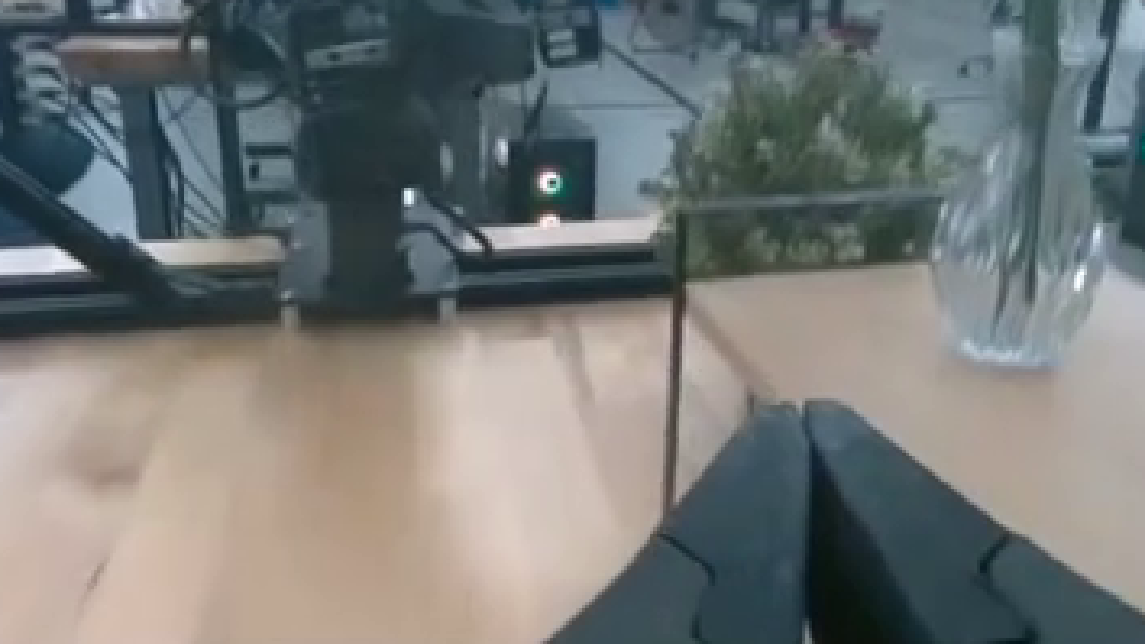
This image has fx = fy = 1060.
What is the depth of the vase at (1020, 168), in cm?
36.8
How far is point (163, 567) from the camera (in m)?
0.478
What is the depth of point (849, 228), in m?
0.521
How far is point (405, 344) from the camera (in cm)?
70.6
